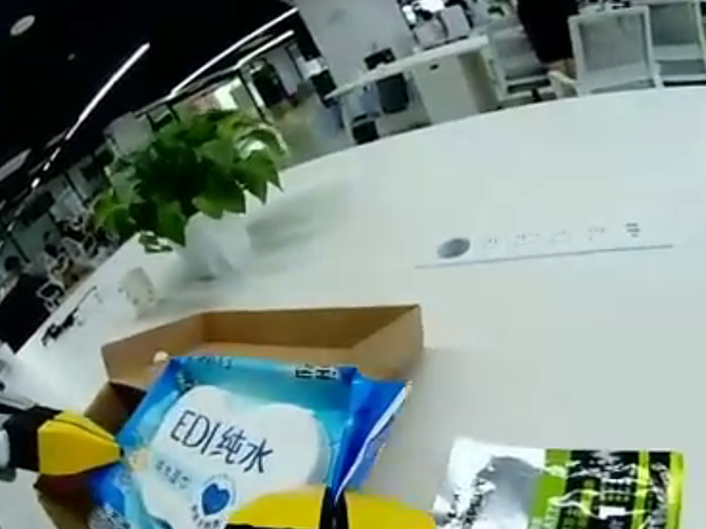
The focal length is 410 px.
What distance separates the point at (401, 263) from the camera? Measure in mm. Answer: Approx. 492 mm.
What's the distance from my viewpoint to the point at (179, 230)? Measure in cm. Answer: Approx. 57.0 cm.
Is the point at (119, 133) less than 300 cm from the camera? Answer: No.
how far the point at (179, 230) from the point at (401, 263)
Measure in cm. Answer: Approx. 33.2 cm.
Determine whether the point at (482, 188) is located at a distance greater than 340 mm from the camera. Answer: Yes.
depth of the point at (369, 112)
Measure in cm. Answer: Approx. 466.1 cm.
